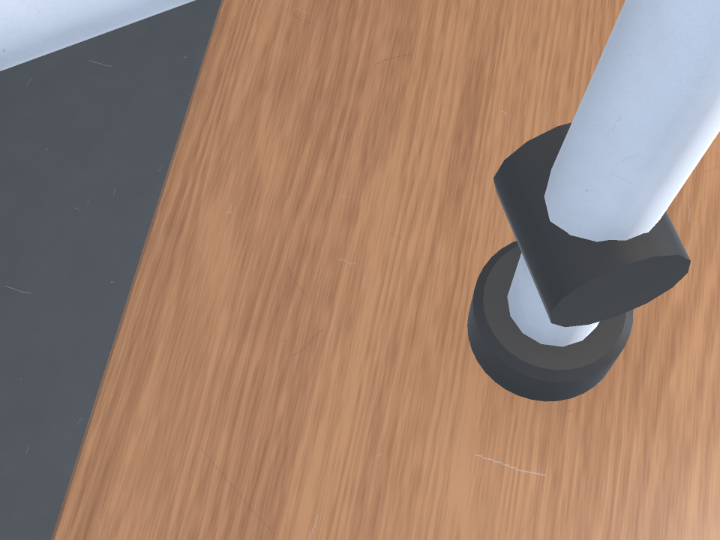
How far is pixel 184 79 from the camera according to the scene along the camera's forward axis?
1593mm

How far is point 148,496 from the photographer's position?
1.458 ft

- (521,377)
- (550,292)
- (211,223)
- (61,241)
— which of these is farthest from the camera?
(61,241)

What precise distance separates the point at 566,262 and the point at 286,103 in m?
0.225

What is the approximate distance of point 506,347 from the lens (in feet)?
1.430

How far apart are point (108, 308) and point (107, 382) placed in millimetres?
992

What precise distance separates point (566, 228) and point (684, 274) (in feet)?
0.172

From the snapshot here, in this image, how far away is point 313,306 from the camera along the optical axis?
482 millimetres

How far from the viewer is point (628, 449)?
453 millimetres

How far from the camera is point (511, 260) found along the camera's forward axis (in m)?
0.453

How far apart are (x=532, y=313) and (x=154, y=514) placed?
0.183 metres

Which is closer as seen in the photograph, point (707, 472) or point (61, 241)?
point (707, 472)

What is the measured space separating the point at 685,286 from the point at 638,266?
0.151 meters

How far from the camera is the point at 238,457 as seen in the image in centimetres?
45.2

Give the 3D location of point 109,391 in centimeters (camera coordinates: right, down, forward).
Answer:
(-11.4, 5.5, 46.5)

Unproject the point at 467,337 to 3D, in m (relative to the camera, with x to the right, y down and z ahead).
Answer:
(0.050, 0.032, 0.475)

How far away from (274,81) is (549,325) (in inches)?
8.25

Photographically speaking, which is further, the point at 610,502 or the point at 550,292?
the point at 610,502

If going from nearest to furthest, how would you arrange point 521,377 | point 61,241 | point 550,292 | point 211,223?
point 550,292, point 521,377, point 211,223, point 61,241

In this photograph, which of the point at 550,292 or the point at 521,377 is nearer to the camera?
the point at 550,292

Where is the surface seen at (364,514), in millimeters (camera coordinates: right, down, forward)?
(2, 106, 441)

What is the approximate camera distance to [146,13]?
22.7cm

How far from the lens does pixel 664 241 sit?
0.350 meters
